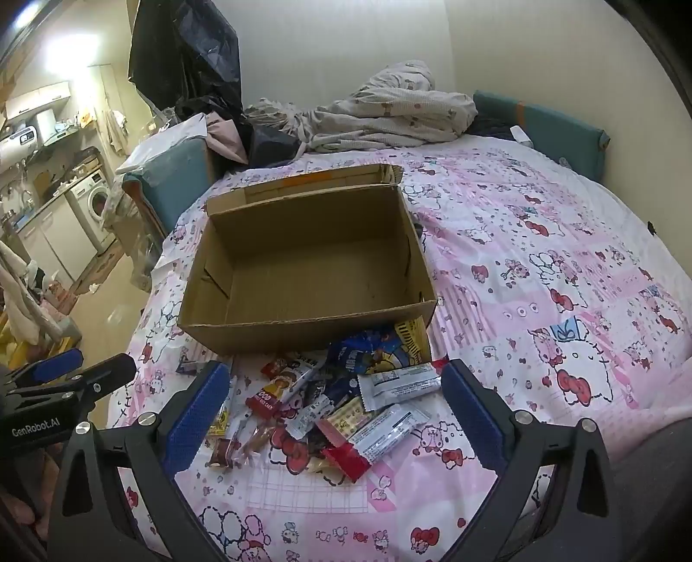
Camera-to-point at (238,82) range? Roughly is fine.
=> Roughly 0.91 m
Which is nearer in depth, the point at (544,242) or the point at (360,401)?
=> The point at (360,401)
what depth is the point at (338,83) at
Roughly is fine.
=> Roughly 1.31 m
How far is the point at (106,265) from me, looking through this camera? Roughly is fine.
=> Roughly 1.71 m
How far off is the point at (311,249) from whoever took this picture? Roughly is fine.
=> Roughly 0.42 m
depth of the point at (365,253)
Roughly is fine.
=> Roughly 0.41 m
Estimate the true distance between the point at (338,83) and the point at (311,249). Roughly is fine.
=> Roughly 1.51 m
